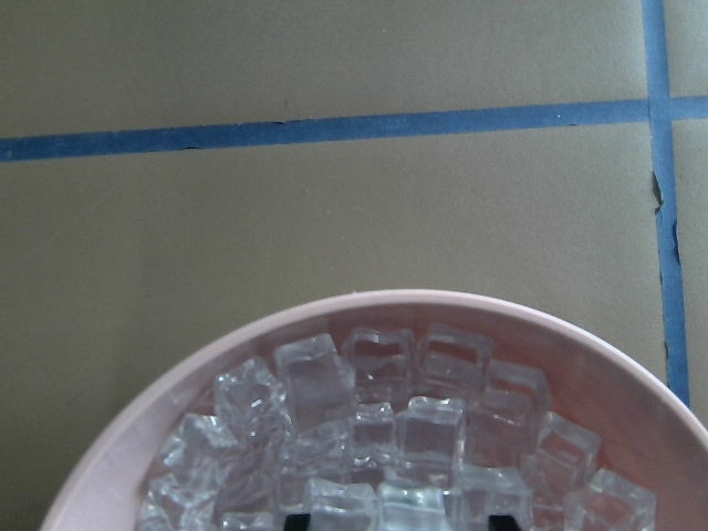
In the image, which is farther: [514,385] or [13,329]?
[13,329]

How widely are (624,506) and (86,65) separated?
0.270 metres

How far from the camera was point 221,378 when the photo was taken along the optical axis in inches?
6.47

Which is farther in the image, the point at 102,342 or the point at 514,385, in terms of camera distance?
the point at 102,342

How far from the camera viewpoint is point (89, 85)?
0.728 feet

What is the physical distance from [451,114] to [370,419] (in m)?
0.138

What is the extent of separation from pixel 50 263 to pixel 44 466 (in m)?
0.088

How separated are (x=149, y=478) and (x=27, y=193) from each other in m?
0.136

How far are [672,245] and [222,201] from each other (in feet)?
0.671

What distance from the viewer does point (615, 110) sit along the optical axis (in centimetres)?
23.3

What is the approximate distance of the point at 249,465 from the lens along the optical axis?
0.569ft

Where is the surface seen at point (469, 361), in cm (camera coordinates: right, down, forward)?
(4.0, 3.4, 17.7)

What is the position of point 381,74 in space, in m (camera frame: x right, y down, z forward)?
(0.011, -0.084, 0.228)

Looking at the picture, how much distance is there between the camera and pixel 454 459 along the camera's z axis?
0.173 meters

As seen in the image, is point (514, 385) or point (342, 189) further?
point (342, 189)

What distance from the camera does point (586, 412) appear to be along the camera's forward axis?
0.174 m

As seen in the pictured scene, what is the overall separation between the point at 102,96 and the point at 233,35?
63 mm

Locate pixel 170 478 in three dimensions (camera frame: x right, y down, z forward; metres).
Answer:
(-0.061, 0.072, 0.170)

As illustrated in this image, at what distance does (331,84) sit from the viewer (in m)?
0.227

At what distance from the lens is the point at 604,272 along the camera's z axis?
233 millimetres

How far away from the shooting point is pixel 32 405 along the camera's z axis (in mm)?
221
